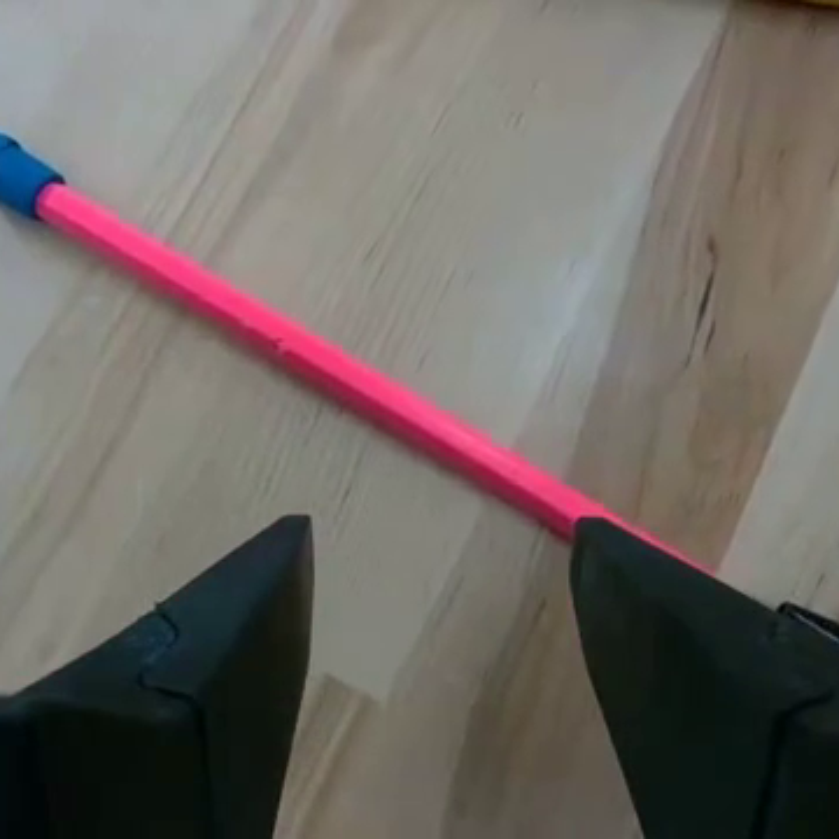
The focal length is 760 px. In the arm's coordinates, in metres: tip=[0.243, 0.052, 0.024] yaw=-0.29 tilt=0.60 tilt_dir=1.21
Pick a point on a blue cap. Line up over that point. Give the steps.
Blue cap: at (3, 171)
Going straight down, the gripper lands at: (435, 571)
Gap right in the picture: about -0.080 m
Gap up in the picture: about 0.071 m
Picture right, in the arm's axes = (cos(yaw), sin(yaw)) = (cos(-0.29), sin(-0.29)) = (0.958, -0.286)
Picture up, in the arm's axes = (-sin(yaw), cos(yaw)) = (0.286, 0.958)
Move = gap right * picture right + gap up * picture up = -0.080 * (0.958, -0.286) + 0.071 * (0.286, 0.958) = (-0.056, 0.091) m
New position = tip + move = (0.243, 0.052) + (-0.056, 0.091) = (0.187, 0.143) m
Length of the move = sqrt((-0.056)^2 + 0.091^2) = 0.107 m
Lined up before moving (within 0.02 m)? 0.107 >= 0.02, so no
